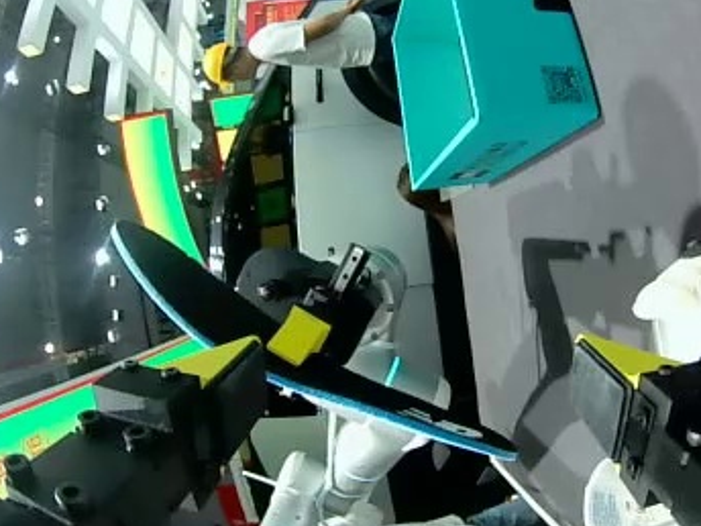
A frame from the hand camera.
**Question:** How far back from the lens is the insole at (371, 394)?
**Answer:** approx. 233mm

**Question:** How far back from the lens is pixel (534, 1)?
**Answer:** approx. 364mm

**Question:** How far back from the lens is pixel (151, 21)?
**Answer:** approx. 6320mm

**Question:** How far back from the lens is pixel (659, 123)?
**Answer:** approx. 282mm

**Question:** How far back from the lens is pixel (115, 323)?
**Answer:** approx. 6327mm

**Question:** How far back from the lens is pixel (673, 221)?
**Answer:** approx. 289mm

